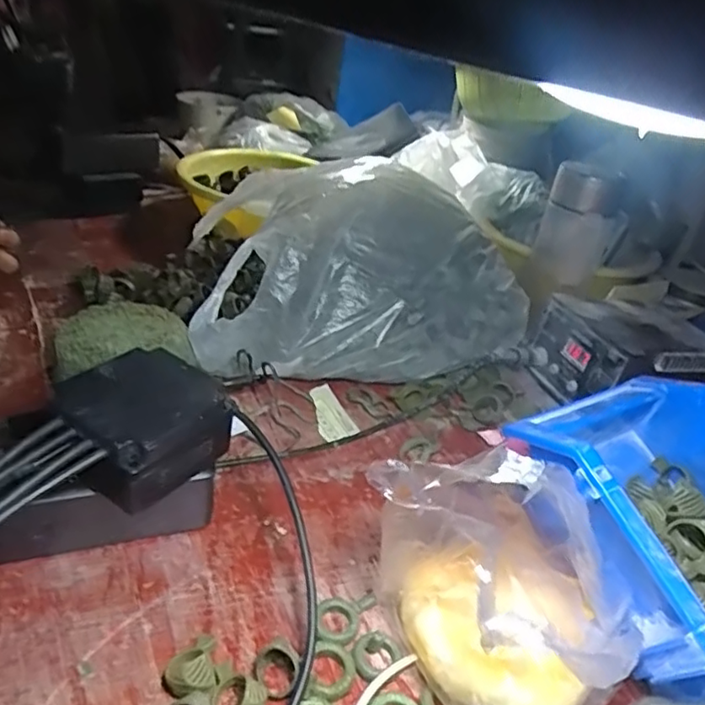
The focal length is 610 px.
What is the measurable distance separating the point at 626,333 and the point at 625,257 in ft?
0.816

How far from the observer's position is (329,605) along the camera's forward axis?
1.169ft

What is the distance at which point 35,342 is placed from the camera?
1.785 feet

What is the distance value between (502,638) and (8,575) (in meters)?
0.280

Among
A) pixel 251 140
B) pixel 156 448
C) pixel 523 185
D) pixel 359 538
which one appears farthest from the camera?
pixel 251 140

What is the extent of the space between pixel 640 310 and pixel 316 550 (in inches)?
16.19

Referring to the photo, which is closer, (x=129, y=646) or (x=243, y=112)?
(x=129, y=646)

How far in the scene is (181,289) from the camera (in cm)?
60.7

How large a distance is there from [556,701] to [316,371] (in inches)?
12.17

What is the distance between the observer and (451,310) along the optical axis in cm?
54.7

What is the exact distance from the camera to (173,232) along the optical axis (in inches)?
32.44

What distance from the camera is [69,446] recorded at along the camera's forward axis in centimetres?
31.6

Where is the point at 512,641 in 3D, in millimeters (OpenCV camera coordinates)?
(59, 107, 225)

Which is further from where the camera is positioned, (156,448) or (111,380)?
(111,380)

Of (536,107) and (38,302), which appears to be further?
(536,107)

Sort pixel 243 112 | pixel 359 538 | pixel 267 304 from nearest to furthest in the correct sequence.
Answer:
pixel 359 538 → pixel 267 304 → pixel 243 112

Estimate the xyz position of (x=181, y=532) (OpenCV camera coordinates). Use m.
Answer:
(-0.110, 0.115, 0.388)

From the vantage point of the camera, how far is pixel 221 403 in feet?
1.164

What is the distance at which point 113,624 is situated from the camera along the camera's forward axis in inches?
13.03

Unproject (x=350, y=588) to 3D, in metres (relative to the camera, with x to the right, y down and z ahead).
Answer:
(-0.001, 0.146, 0.376)

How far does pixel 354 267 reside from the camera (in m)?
0.527

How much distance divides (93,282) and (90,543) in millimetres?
320

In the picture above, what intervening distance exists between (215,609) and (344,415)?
0.681 feet
